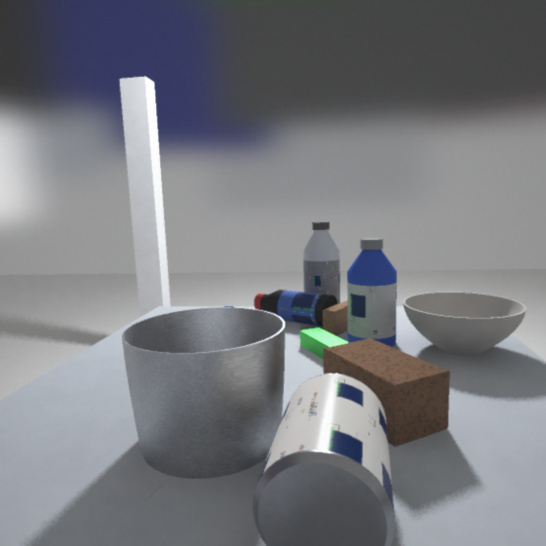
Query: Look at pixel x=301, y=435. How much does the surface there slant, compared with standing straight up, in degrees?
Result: 71
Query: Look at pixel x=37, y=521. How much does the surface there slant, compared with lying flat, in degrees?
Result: 0
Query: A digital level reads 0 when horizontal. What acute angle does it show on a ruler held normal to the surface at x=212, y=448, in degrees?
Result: 5
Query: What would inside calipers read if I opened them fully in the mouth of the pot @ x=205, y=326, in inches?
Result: 5.1
